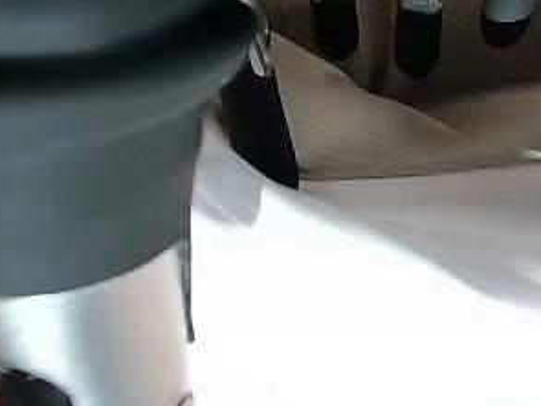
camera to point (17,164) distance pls Approximately 7.5 centimeters.
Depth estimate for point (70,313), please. About 9.4 centimeters.
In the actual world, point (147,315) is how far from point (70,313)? 1.3 centimeters or so.
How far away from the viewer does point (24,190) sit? Its depth is about 7.8 centimeters.
